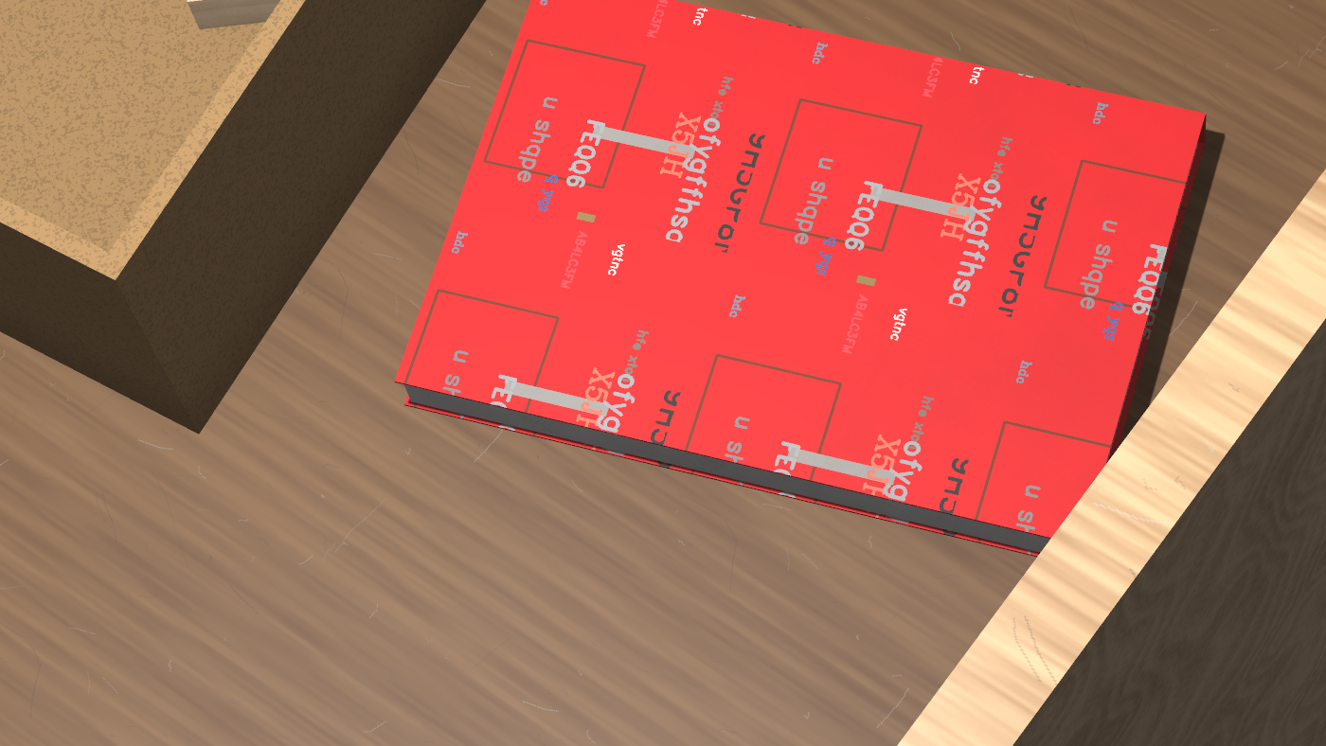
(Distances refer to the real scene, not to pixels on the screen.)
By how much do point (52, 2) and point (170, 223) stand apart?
0.640 feet

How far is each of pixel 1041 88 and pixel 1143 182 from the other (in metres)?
0.05

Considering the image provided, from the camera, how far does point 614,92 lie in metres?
1.40

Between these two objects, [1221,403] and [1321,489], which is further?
[1321,489]

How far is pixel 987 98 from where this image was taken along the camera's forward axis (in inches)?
54.58

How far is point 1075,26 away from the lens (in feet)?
4.65

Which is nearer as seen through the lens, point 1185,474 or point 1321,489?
point 1185,474

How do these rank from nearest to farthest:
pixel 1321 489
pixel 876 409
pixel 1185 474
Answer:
pixel 1185 474, pixel 1321 489, pixel 876 409

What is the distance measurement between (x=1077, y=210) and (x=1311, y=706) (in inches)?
10.57

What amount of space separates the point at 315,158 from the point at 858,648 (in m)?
0.24

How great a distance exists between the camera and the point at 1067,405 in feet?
4.39

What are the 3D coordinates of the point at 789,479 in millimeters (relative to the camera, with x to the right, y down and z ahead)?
(41, 35, 1346)

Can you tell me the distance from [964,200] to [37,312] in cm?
30.9

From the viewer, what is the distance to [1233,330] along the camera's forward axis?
2.961ft

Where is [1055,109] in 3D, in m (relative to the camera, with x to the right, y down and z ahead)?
(0.131, -0.088, 1.382)

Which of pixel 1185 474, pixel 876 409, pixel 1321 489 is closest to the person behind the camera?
pixel 1185 474

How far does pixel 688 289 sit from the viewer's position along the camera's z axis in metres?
1.37

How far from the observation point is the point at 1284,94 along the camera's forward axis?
139.7cm

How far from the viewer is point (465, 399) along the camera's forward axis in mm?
1363

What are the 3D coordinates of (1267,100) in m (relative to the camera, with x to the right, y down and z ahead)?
(0.204, -0.092, 1.396)

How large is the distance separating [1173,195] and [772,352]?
143 millimetres

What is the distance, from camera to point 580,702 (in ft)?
4.38

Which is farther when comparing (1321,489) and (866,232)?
(866,232)
